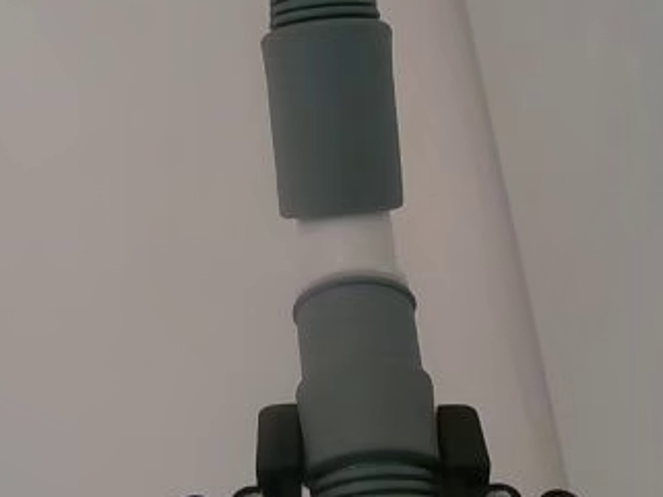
> If you measured straight from the cuff at [333, 122] to the point at [79, 267] with a ruler, what would you get? Round it. Tell me briefly.
It's about 30 centimeters.
> In this photo, does the point at [71, 11] lie less than 30 centimeters from the point the shot was taken from? (Y/N)
N.
> How far into the scene is the cuff at [333, 122], counting from the camera? Round it. Tell me briefly.
That's 17 centimeters.
> Compute the depth of the point at [467, 250] in camera coordinates. Round it. Tell me briefly.
42 centimeters or so.
> Measure the straight-line distance from the point at [108, 95] to the point at [71, 11]. Round it. Tell me briefly.
Best guess: 6 centimeters.
